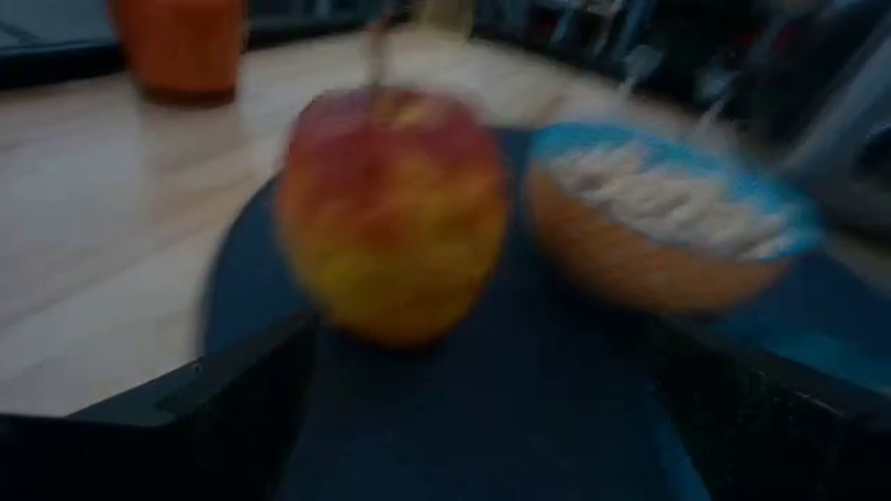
I'm about to grab the apple. How wide is it, in centimeters?
7 cm

